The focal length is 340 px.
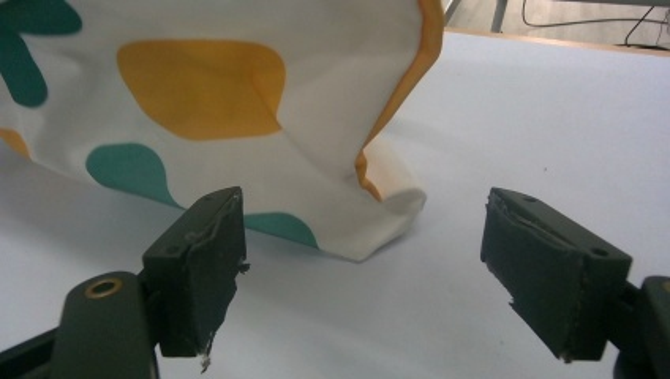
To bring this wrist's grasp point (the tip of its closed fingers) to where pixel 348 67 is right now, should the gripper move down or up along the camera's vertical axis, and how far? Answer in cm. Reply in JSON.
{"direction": "up", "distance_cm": 5.5}

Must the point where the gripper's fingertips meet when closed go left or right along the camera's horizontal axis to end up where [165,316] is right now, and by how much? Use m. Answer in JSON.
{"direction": "left", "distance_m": 0.043}

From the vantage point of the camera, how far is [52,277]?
0.686ft

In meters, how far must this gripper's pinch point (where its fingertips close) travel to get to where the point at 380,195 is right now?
0.06

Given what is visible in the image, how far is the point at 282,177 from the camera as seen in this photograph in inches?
7.26

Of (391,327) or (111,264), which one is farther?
(111,264)

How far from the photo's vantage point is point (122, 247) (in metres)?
0.22

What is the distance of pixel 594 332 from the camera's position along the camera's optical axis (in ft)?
0.22

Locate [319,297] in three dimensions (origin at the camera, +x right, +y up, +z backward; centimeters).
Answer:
(-0.8, -5.9, -18.8)

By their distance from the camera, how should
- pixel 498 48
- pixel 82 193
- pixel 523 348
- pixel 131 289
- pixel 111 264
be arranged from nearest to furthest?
1. pixel 131 289
2. pixel 523 348
3. pixel 111 264
4. pixel 82 193
5. pixel 498 48

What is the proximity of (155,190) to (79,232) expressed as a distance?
2.56 inches

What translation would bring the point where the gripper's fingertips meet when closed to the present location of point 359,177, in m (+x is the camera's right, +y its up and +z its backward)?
(0.003, 0.012, -0.049)

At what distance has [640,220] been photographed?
0.20 meters

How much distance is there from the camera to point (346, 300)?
185mm

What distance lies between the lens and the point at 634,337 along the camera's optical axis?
6.2 cm

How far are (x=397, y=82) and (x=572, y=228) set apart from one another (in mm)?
81

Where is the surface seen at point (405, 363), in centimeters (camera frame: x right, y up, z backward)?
(3.4, -8.3, -16.2)

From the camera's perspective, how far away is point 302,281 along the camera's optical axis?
0.20 metres

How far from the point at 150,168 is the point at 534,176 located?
9.94 inches

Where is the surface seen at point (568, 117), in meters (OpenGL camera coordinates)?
(0.187, 0.057, -0.274)

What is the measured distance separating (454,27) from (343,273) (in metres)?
2.10

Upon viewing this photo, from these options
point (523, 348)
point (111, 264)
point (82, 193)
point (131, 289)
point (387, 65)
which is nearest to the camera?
point (131, 289)

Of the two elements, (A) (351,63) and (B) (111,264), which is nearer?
(A) (351,63)

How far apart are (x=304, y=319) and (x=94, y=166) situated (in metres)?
0.17

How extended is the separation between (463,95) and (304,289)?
225 mm

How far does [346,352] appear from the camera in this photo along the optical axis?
16.7 centimetres

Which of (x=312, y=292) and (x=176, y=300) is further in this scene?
(x=312, y=292)
